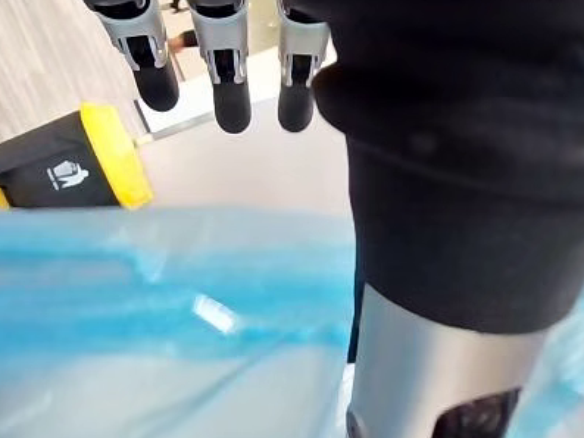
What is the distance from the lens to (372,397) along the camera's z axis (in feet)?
0.28

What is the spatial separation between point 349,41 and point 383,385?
61 millimetres

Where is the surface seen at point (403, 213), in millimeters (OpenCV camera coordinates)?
(18, -1, 69)

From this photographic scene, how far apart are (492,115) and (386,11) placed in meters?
0.02

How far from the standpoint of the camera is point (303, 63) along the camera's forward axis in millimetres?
150

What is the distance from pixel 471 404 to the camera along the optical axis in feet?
0.25

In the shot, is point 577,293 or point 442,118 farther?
point 577,293

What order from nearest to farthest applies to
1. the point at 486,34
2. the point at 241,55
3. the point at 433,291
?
the point at 486,34 < the point at 433,291 < the point at 241,55

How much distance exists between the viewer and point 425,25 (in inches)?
2.17

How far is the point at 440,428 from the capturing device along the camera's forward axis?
0.08 m

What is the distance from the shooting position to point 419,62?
0.06 metres

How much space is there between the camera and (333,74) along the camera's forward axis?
0.237 ft

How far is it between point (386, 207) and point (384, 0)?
0.102ft

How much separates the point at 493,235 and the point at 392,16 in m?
0.04

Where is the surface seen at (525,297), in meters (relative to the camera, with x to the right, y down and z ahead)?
(0.038, 0.013, 0.071)

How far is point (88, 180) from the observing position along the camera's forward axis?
126.5cm

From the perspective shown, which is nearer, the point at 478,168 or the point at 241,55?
the point at 478,168

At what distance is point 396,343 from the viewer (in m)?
0.08

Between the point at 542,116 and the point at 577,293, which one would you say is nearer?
the point at 542,116

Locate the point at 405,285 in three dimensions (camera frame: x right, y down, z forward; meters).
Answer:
(0.020, 0.012, 0.078)

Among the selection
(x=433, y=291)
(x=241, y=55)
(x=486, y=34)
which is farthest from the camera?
(x=241, y=55)

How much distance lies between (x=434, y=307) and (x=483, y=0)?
1.91 inches

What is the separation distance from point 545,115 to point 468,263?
2.7 cm
